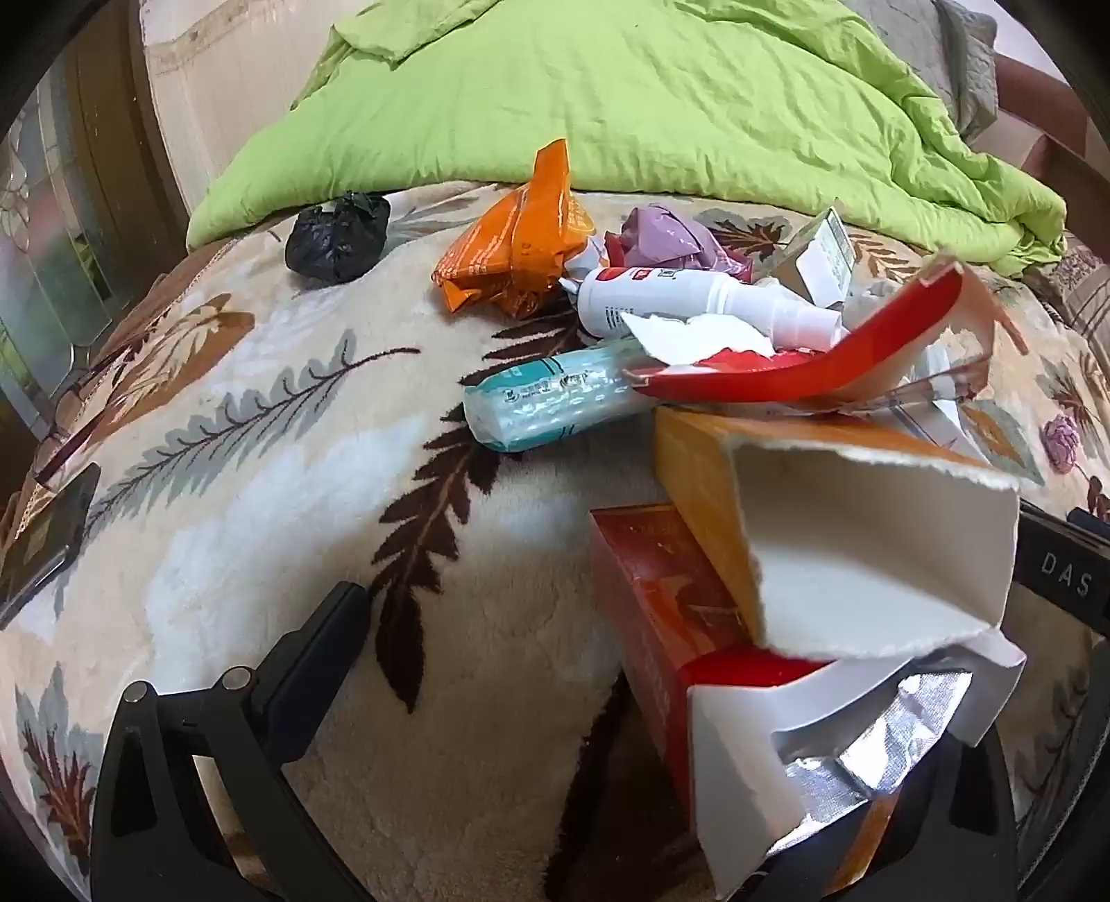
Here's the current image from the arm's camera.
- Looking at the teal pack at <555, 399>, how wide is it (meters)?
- 0.021 m
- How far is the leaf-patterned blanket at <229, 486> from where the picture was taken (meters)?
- 0.137 m
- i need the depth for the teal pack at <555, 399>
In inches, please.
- 4.1 in
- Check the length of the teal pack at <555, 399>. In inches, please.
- 1.7 in
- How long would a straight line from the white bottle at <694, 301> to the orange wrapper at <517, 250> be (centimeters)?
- 6.8 cm
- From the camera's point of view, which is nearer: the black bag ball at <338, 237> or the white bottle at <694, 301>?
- The white bottle
